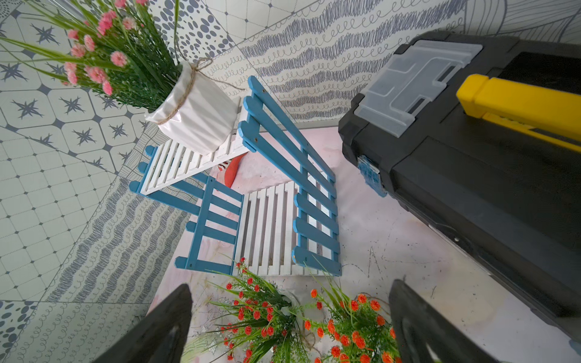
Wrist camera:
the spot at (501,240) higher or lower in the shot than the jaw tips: Higher.
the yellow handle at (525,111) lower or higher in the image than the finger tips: Higher.
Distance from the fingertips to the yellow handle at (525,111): 8 inches.
